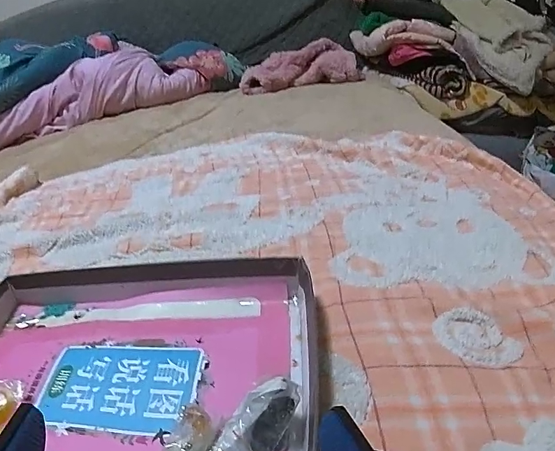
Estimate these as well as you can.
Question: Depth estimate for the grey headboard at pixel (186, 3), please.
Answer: Somewhere near 6.1 feet.

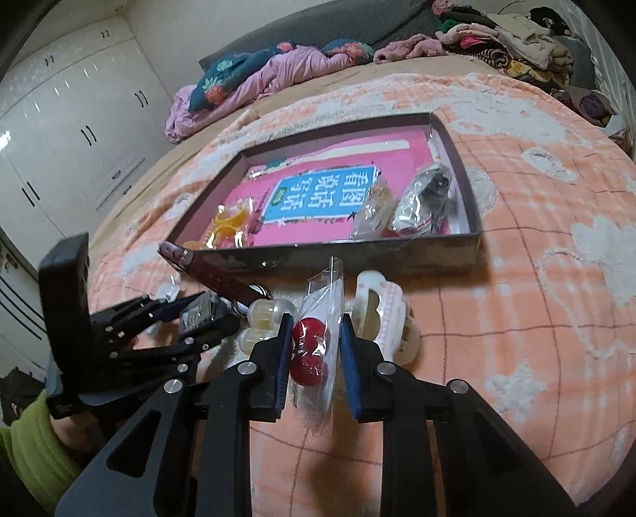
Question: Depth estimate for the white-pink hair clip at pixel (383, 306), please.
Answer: Somewhere near 0.5 feet.

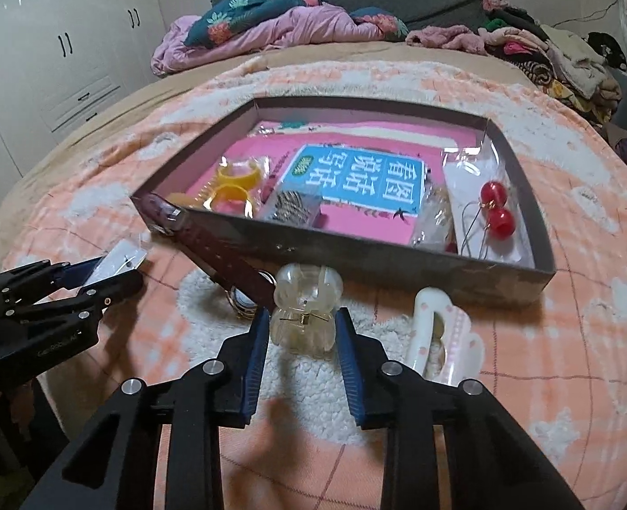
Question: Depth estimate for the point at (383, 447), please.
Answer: Somewhere near 0.3 feet.

